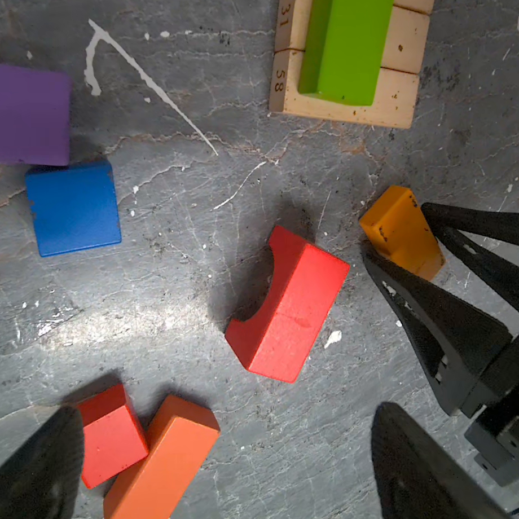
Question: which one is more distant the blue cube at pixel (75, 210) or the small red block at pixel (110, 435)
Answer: That's the small red block.

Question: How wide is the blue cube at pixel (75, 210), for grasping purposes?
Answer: About 0.030 meters across.

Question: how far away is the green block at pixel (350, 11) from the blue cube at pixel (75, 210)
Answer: Close to 0.127 meters.

